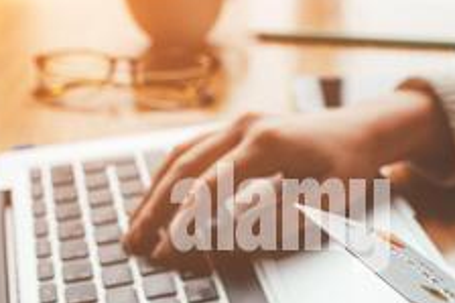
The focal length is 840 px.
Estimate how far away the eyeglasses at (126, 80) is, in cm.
85.1
